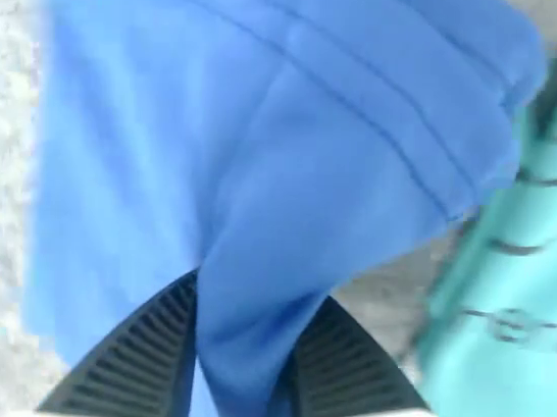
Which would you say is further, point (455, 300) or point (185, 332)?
point (455, 300)

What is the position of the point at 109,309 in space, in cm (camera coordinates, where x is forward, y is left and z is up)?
(17.7, 6.5, -3.9)

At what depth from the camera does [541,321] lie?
0.17 meters

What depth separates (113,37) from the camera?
0.468ft

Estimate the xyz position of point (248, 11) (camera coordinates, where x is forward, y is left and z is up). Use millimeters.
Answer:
(137, 9, 59)

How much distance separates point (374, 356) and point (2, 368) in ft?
0.61

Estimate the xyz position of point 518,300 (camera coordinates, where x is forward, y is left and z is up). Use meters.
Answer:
(0.163, -0.085, -0.032)

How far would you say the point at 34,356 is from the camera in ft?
0.67

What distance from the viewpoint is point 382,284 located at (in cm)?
18.6

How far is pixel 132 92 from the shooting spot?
148 mm

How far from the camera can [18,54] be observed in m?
0.15

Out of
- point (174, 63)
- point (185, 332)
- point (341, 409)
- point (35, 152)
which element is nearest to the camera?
point (341, 409)

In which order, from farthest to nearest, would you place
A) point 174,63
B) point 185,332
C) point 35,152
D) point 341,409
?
point 35,152 → point 174,63 → point 185,332 → point 341,409

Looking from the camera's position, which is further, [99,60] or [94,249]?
[94,249]

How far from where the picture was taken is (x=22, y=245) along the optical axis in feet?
0.59

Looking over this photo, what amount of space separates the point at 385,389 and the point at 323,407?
0.01m

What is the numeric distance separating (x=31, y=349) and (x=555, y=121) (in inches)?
8.77

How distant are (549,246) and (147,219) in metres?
0.14

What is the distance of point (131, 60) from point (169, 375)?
0.326 feet

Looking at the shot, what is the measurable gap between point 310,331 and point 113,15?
0.11 metres

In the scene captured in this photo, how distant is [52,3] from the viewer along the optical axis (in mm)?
146

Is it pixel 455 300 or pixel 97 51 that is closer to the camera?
pixel 97 51

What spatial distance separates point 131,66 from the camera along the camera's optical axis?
14.6cm
